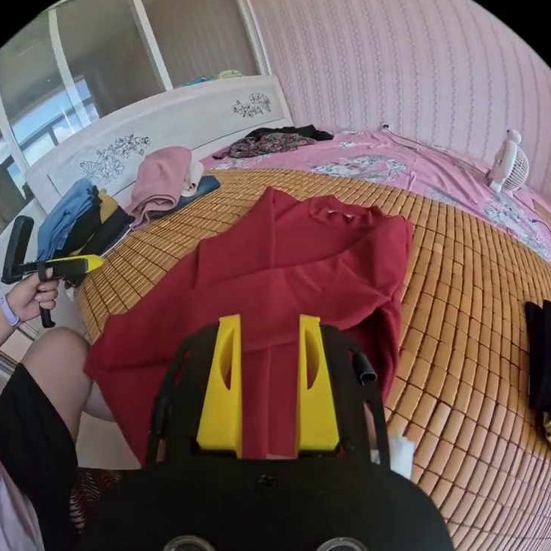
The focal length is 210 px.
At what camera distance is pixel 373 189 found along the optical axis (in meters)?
0.56

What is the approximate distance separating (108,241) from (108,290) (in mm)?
273

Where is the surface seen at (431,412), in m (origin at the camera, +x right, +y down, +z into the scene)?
(0.182, 0.144, 0.164)

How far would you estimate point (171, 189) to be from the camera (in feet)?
2.05

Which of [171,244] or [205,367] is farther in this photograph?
[171,244]

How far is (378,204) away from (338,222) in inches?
6.16

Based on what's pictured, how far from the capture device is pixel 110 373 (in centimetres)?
24.8

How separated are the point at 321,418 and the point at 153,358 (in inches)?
10.99

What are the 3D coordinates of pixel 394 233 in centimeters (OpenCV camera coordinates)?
(20.7, -8.1, 33.5)

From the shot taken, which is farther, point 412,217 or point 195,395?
point 412,217

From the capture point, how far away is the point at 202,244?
0.43 m

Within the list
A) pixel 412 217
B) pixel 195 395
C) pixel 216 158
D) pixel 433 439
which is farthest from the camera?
pixel 216 158

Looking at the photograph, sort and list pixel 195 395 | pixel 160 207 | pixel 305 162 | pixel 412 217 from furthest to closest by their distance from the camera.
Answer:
pixel 305 162
pixel 160 207
pixel 412 217
pixel 195 395

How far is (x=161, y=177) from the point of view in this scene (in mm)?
649

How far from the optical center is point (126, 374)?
24.2 cm

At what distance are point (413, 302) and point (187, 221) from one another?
1.977 feet

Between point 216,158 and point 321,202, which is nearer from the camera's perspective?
point 321,202

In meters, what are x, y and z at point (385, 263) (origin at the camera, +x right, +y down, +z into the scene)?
(0.169, -0.023, 0.301)

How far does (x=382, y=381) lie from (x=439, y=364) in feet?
0.30

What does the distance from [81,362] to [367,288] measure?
0.54 metres

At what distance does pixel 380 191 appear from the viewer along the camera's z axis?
547mm

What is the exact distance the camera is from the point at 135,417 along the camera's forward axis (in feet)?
0.63

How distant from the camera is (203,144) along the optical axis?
116.4 cm
